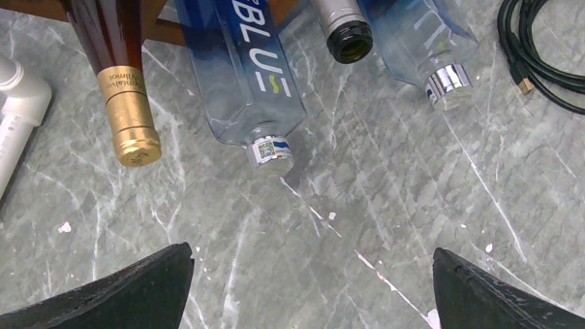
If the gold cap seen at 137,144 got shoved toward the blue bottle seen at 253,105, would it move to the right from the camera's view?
Yes.
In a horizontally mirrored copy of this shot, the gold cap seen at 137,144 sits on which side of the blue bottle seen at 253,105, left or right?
Right.
